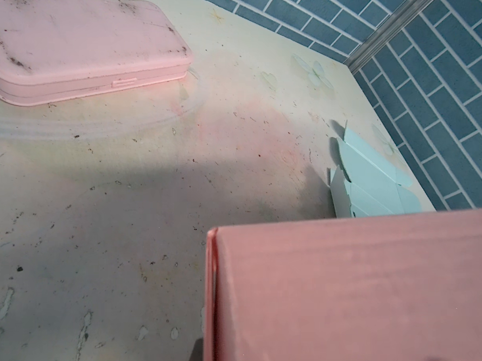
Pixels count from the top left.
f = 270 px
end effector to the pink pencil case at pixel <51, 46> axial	184 mm
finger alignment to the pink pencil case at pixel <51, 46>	129 mm left, then 91 mm up
